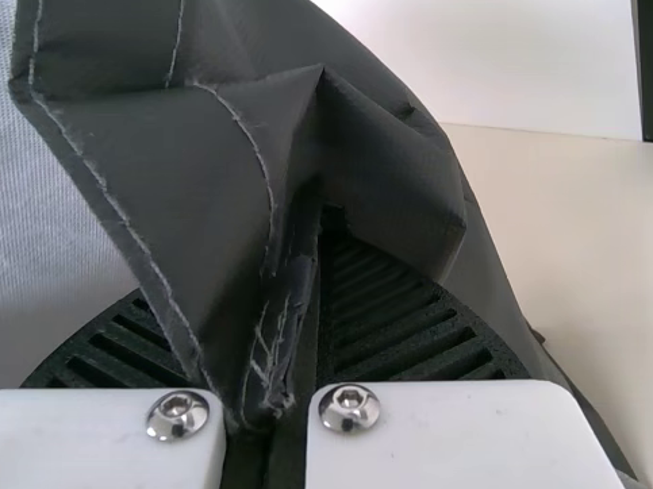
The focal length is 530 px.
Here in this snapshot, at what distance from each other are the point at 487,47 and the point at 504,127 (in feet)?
0.342

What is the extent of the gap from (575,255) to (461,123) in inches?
6.38

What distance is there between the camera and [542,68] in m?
0.364

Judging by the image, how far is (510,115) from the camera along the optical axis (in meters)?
0.434

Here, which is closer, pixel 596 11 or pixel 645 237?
pixel 596 11

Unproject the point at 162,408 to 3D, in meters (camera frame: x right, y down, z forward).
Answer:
(-0.021, 0.021, 0.069)

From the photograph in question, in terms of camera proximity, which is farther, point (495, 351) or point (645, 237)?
point (645, 237)

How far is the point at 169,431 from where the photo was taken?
6.7 centimetres

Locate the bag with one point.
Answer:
[173,187]

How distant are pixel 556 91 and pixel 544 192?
0.081 metres

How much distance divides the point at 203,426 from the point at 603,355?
0.355 m

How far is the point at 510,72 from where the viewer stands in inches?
15.02

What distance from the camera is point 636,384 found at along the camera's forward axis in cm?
34.0

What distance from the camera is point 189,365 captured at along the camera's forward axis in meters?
0.081

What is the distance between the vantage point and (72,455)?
0.065m

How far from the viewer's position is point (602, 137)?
410mm

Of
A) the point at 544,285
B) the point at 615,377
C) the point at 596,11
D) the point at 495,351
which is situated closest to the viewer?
the point at 495,351

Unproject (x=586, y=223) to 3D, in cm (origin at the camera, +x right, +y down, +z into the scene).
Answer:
(19.4, -1.6, 39.3)
